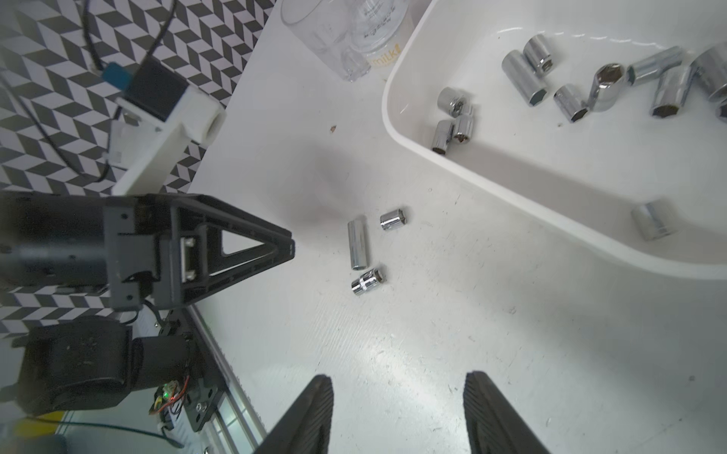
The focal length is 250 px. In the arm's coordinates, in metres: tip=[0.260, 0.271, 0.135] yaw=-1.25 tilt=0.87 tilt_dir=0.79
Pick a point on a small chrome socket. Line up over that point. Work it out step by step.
Small chrome socket: pixel (539, 54)
Spot straight below the gripper: (457, 348)
Offset right in the picture ≈ 0.085 m
Offset up in the picture ≈ 0.215 m
Picture right, in the arm's axes = (cos(yaw), sin(yaw)) = (cos(-1.25), sin(-1.25)) = (0.315, -0.949)
Picture up, in the arm's axes = (-sin(yaw), cos(yaw)) = (0.949, 0.315)
Move = offset right × picture right + offset up × picture up = 0.085 × (0.315, -0.949) + 0.215 × (0.949, 0.315) = (0.231, -0.013) m
Target = tip + move = (0.260, 0.271) + (0.231, -0.013) = (0.491, 0.258) m
Distance to move = √(0.231² + (-0.013)²) = 0.231 m
Lined up before moving (within 0.02 m)? 0.231 ≥ 0.02, so no
